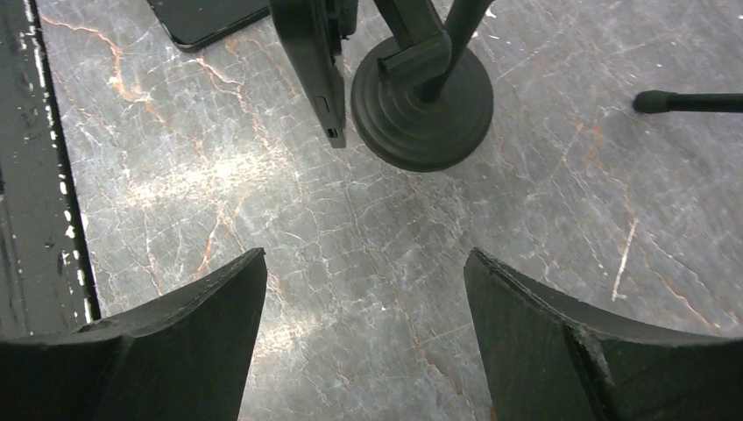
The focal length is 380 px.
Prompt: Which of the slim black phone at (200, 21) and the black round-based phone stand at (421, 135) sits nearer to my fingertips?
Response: black round-based phone stand

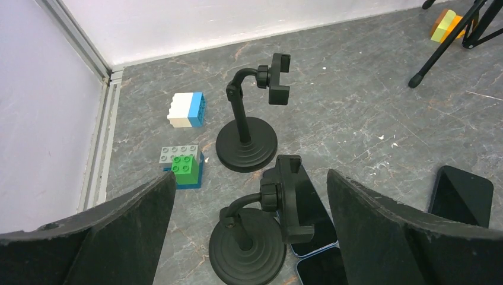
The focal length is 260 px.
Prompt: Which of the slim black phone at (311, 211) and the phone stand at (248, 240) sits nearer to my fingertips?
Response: phone stand

